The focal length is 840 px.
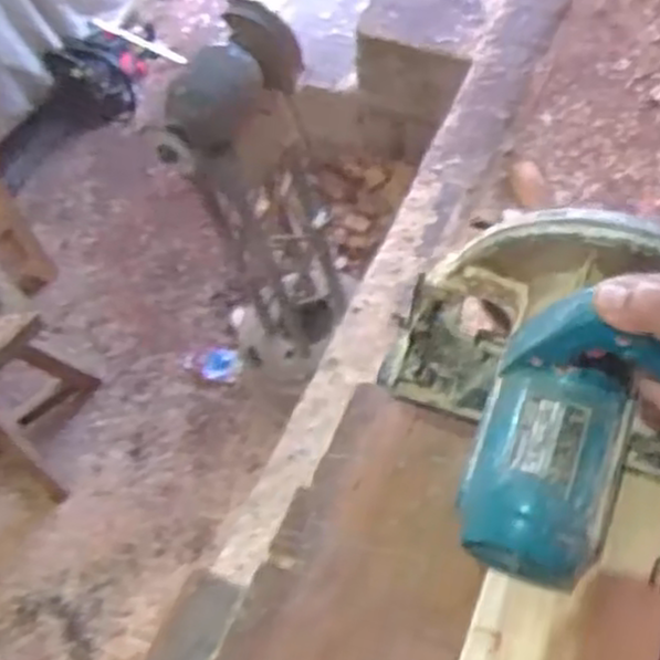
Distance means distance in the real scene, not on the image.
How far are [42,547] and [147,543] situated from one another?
0.235 m

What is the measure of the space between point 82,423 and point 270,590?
157.0 cm

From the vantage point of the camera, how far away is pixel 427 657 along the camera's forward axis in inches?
22.58

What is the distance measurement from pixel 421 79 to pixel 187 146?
34.03 inches

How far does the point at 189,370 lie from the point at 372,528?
1.569 metres

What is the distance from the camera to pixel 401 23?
6.617 ft

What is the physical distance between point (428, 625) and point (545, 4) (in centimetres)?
158.6

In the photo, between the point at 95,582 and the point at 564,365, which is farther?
the point at 95,582

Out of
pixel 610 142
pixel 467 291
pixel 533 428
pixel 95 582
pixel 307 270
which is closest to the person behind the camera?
pixel 533 428

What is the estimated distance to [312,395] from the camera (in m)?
1.395

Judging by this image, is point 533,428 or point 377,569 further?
point 377,569

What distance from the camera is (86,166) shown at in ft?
7.973

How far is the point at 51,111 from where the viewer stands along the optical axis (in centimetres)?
240.8

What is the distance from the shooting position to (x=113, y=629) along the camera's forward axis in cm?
183.4

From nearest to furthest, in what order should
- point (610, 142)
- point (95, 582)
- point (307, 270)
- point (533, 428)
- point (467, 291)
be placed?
1. point (533, 428)
2. point (467, 291)
3. point (610, 142)
4. point (95, 582)
5. point (307, 270)

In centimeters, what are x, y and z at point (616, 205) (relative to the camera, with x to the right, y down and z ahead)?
(57.8, -25.2, 163.7)

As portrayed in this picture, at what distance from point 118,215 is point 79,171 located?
6.67 inches

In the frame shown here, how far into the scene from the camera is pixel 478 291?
1.956ft

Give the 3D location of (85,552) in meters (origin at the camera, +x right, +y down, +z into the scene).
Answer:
(-0.542, 0.493, 1.941)

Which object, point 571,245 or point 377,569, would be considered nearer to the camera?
point 571,245

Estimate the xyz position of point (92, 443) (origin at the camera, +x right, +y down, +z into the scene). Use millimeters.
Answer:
(-565, 270, 2064)

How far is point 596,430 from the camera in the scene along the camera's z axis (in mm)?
502

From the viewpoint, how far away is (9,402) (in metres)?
2.046
